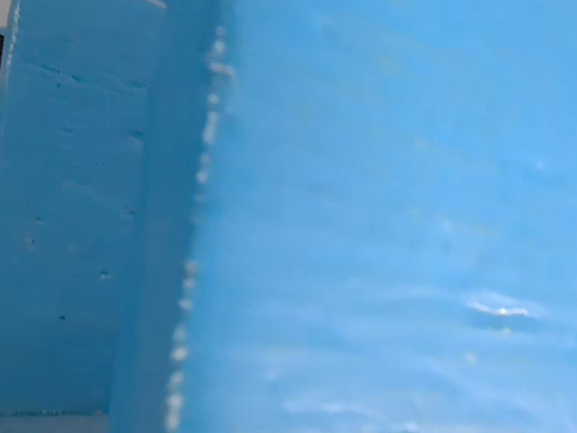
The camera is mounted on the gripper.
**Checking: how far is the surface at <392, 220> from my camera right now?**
Depth: 0.073 meters.

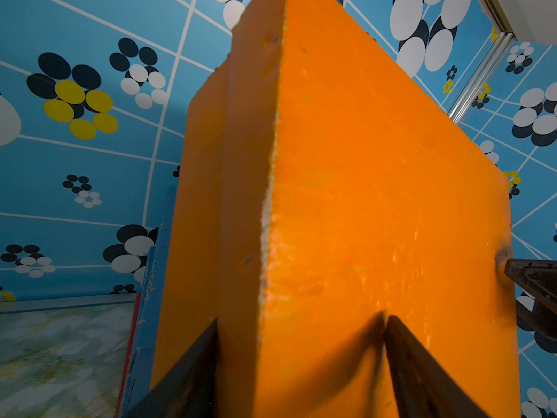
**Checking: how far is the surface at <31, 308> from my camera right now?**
Depth: 0.531 meters.

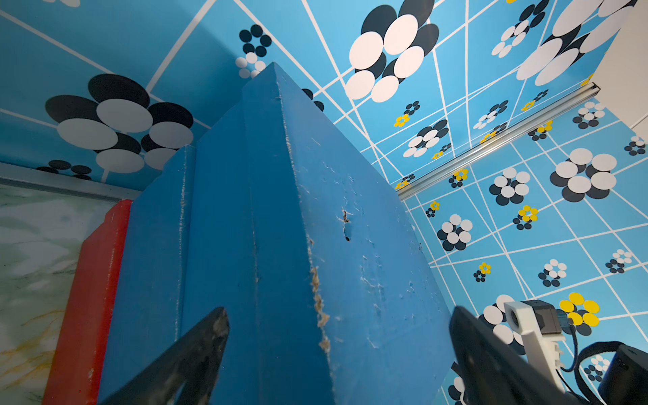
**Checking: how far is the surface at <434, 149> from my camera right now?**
Depth: 0.679 meters.

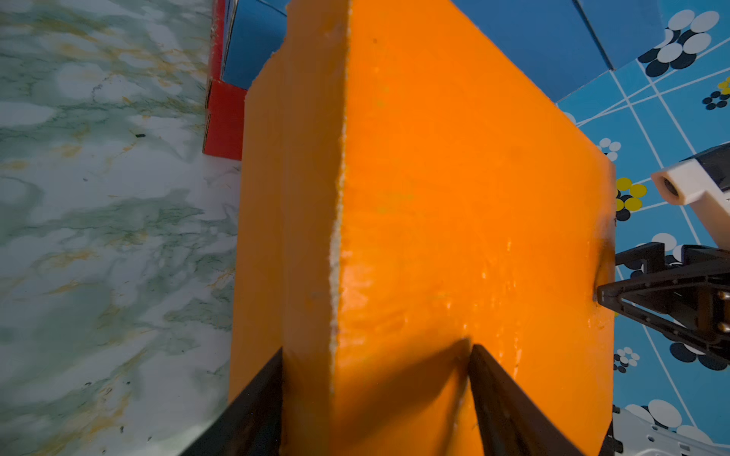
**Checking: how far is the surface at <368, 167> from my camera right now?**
Depth: 0.062 meters.

